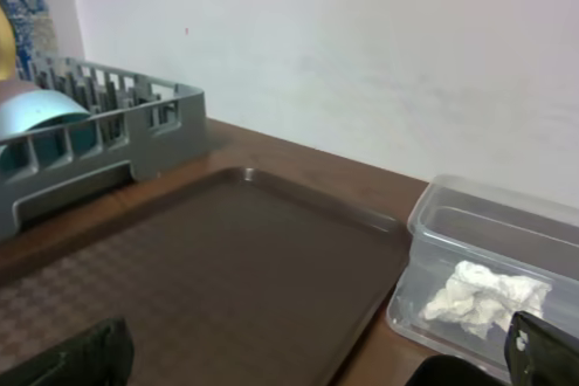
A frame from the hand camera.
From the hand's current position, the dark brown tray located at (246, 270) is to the left.
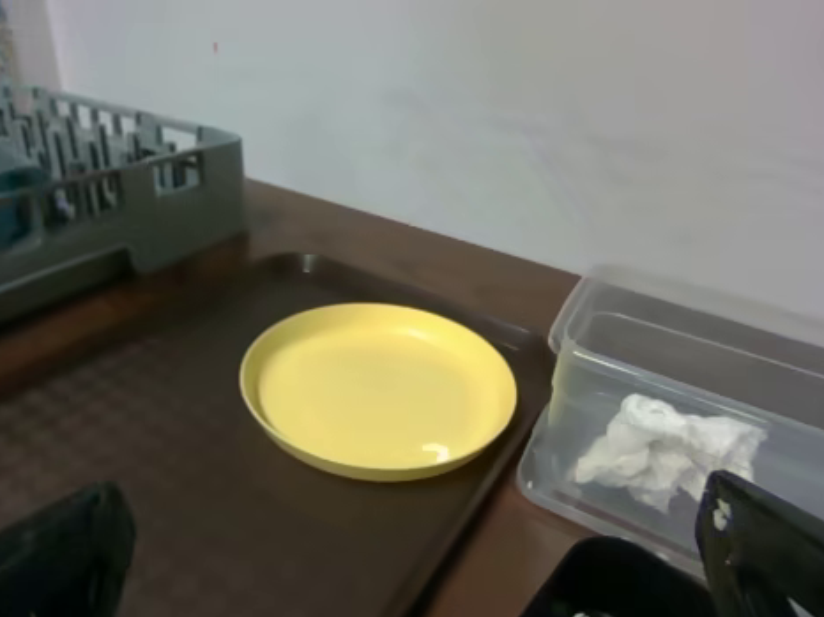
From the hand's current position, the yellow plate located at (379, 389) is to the left.
